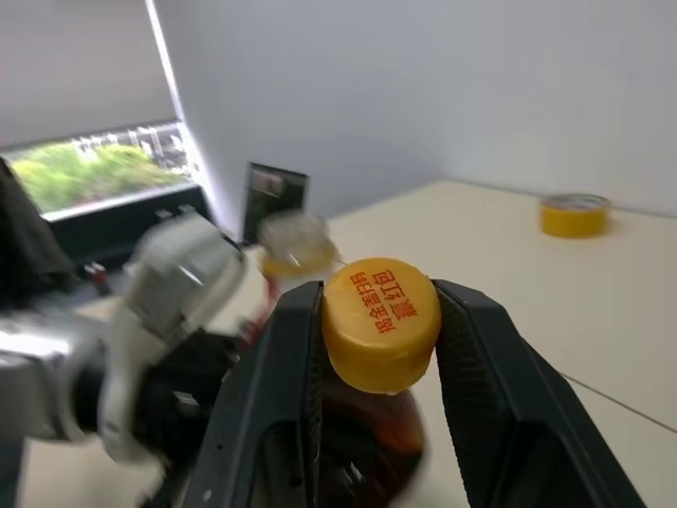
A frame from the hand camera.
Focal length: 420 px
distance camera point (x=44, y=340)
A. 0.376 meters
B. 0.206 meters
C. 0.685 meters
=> B
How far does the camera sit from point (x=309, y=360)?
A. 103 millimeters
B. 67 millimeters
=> B
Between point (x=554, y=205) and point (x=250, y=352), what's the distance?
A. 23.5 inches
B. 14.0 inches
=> A
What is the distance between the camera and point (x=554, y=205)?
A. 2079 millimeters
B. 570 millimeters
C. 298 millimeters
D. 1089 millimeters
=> B
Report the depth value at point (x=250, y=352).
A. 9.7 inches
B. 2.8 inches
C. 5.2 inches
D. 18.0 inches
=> B
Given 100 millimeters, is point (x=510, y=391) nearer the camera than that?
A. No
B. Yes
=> B
